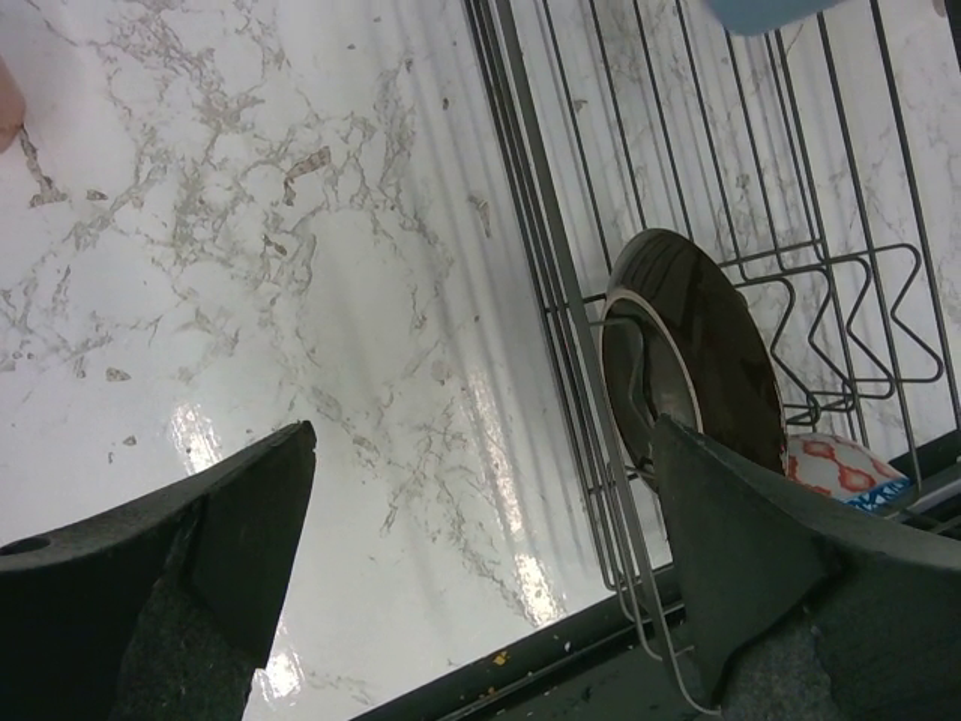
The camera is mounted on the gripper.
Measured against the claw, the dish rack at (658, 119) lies right.
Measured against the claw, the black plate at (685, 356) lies right.
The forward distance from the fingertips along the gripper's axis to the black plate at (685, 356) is 7.1 centimetres.
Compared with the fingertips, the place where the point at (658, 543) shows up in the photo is lower.
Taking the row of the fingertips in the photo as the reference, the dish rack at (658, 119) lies above it.
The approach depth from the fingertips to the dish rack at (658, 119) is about 28.4 centimetres.
